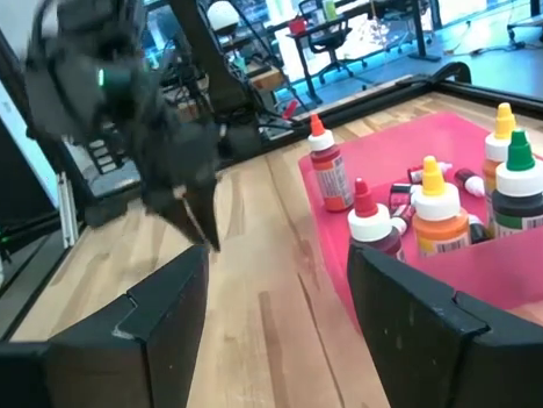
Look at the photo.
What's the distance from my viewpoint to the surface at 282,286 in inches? 14.8 inches
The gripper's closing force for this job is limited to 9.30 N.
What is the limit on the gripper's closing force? The closing force is limited to 9.30 N.
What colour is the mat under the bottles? The mat is pink.
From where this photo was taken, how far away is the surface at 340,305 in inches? 13.0 inches
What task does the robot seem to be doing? It seems to be handling or sorting small bottles on a tabletop.
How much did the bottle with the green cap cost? Can't tell from the photo.
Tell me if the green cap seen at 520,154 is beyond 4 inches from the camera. Yes
